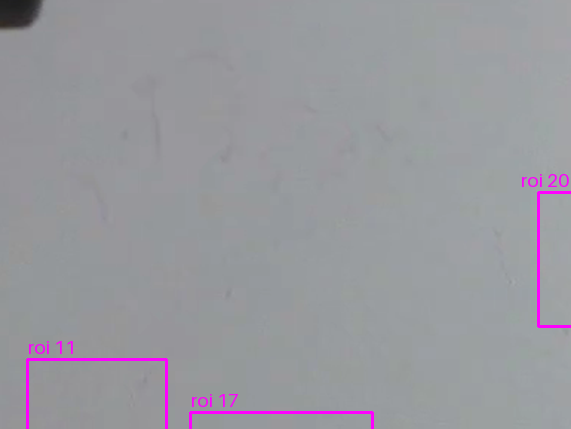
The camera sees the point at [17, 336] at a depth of 53.3cm.
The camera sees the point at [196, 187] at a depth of 57.0cm.
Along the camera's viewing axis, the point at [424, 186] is 58.7cm out.
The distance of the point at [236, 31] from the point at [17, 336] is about 16.7cm.
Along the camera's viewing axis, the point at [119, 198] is 56.2cm out.
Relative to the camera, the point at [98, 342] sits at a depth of 53.8cm.
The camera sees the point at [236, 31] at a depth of 59.9cm.
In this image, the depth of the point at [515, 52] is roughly 61.7cm.
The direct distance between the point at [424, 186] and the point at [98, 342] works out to 15.3cm.
